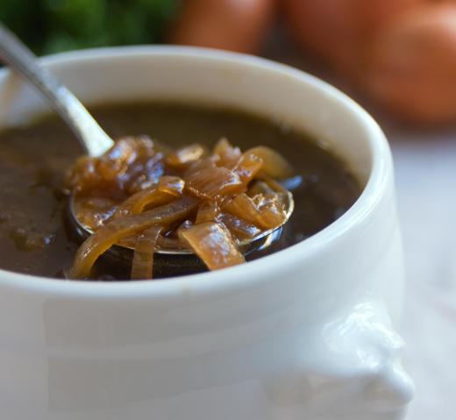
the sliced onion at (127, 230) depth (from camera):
230 mm
